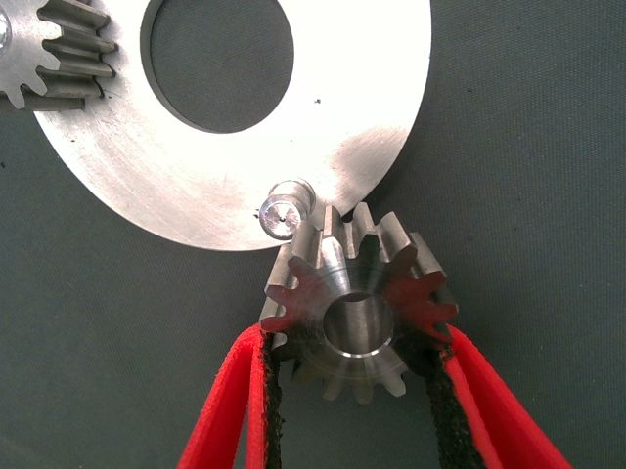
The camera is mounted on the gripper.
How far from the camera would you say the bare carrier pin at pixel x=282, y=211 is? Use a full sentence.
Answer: Looking through the camera, the bare carrier pin at pixel x=282, y=211 is about 12.6 centimetres away.
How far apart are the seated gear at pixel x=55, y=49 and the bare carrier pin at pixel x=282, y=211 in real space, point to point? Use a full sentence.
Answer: Between the seated gear at pixel x=55, y=49 and the bare carrier pin at pixel x=282, y=211, the distance is 8.1 centimetres.
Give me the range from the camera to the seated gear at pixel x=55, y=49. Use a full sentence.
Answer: Along the camera's viewing axis, the seated gear at pixel x=55, y=49 is 10.9 centimetres out.
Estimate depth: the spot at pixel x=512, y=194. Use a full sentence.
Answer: The range from the camera to the spot at pixel x=512, y=194 is 14.0 centimetres.
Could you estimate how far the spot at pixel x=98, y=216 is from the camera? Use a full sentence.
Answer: The distance from the camera to the spot at pixel x=98, y=216 is 14.5 centimetres.
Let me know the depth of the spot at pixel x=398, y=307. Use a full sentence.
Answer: The estimated depth of the spot at pixel x=398, y=307 from the camera is 7.8 centimetres.
